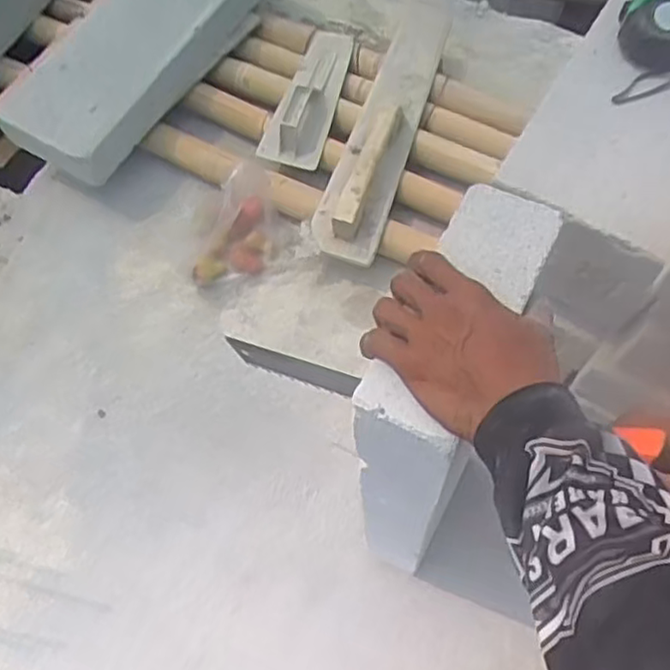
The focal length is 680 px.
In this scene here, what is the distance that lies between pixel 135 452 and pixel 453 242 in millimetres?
714

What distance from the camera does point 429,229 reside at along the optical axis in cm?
116.8

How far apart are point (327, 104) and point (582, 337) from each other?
643mm

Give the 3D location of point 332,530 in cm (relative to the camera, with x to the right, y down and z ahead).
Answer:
(-0.3, 29.1, 101.0)

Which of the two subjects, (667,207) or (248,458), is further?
(248,458)

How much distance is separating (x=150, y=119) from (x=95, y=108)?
3.39 inches

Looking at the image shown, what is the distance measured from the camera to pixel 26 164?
1.21 meters

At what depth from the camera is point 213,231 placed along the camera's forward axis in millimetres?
1145

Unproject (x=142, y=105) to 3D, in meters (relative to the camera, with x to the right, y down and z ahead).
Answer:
(-0.317, -0.378, 1.119)

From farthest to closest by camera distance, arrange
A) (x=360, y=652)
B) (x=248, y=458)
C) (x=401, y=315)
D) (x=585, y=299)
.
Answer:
1. (x=248, y=458)
2. (x=360, y=652)
3. (x=585, y=299)
4. (x=401, y=315)

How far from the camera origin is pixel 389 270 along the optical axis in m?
1.16

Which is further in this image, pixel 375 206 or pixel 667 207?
pixel 375 206

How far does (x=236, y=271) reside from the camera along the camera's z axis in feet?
3.77

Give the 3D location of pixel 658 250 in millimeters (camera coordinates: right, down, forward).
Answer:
(307, -80, 644)

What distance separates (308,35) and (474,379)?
3.533 ft

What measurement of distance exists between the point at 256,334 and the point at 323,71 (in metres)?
0.50

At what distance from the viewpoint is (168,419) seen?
3.460 feet

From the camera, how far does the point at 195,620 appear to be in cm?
92.6

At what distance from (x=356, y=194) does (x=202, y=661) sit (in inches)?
28.12

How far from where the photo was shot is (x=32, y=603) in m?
0.94

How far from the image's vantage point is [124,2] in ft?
3.81

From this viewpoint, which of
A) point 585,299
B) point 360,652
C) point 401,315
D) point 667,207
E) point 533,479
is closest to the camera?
point 533,479

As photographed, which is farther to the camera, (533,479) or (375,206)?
(375,206)
